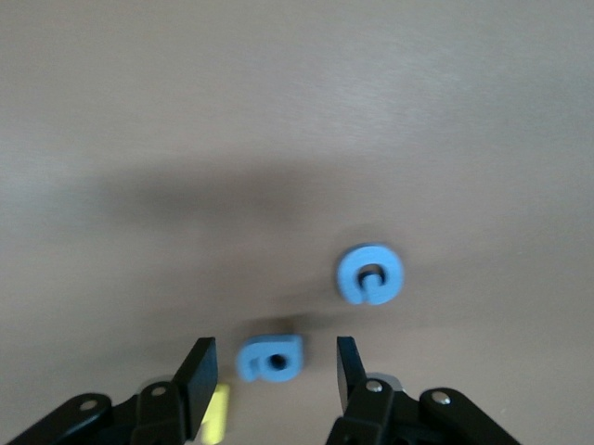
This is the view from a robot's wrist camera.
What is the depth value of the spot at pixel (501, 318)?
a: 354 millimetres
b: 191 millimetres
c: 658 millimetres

b

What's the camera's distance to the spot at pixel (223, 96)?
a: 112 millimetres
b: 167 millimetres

b

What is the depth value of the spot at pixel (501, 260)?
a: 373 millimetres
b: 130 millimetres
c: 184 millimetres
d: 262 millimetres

c

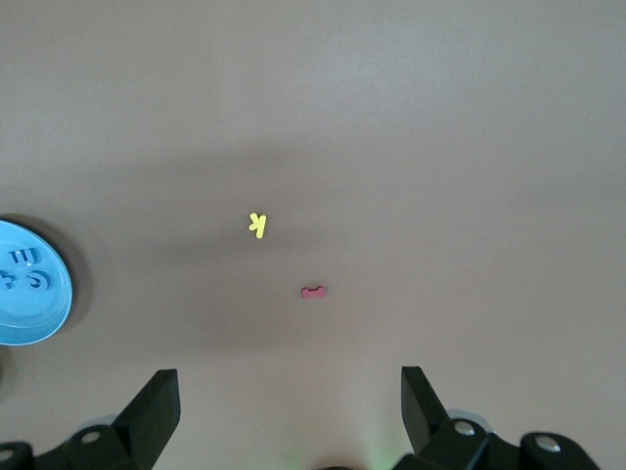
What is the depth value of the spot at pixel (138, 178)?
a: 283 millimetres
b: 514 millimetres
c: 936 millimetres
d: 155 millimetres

b

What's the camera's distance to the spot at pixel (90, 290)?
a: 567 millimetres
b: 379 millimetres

a

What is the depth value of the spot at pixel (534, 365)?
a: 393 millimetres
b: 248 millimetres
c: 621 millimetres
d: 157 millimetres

c

